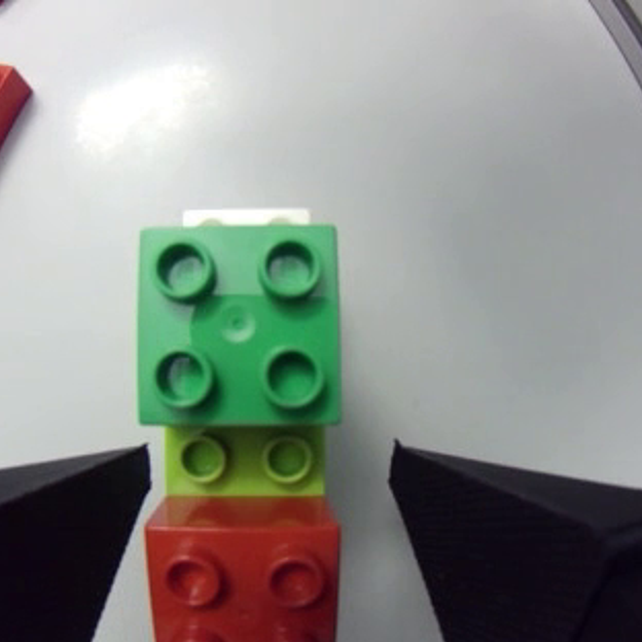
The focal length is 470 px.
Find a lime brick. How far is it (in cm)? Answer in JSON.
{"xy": [227, 461], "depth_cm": 8.5}
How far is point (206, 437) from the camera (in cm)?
8.4
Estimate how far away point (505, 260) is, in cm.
14.9
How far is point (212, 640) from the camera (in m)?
0.065
